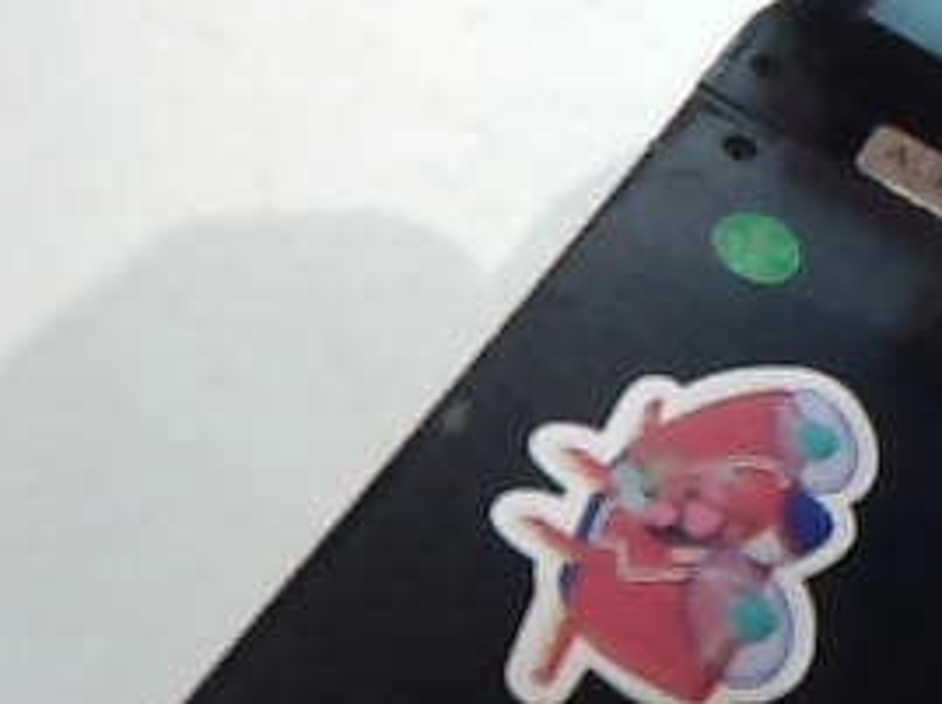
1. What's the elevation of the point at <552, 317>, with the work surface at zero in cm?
3.2
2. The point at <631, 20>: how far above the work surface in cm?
0.0
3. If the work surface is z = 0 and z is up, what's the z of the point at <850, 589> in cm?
3.6
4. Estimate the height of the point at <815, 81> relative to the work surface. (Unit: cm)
3.3
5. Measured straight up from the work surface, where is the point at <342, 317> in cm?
0.0
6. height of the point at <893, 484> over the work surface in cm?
3.6
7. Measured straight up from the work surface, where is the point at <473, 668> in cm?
3.5
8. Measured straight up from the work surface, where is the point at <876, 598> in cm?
3.6
